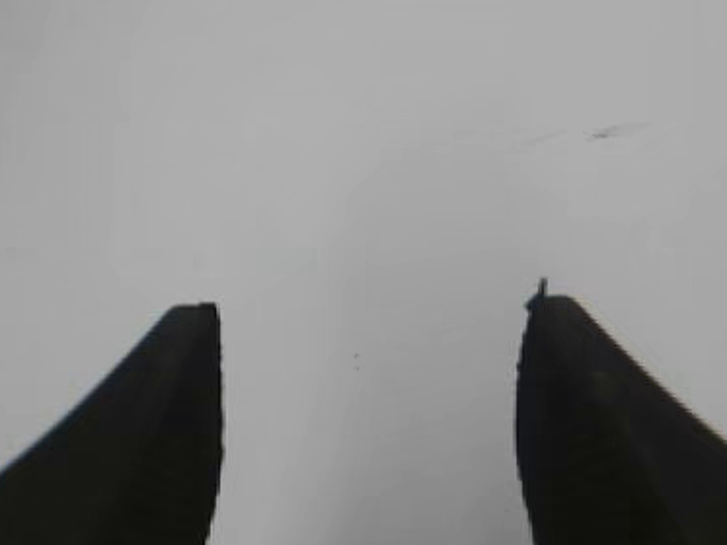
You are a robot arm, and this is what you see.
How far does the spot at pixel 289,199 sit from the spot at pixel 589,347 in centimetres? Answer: 29.6 centimetres
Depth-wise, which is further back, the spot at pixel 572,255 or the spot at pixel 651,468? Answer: the spot at pixel 572,255
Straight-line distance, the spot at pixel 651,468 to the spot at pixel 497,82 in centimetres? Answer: 35.5 centimetres
